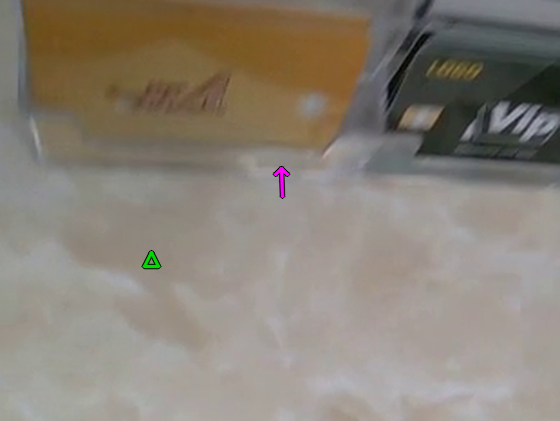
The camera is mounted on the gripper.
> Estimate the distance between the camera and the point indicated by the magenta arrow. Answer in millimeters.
Maybe 233 mm.
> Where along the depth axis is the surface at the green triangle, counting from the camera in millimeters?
Maybe 220 mm.
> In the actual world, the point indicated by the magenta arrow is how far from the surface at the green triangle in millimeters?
51 mm
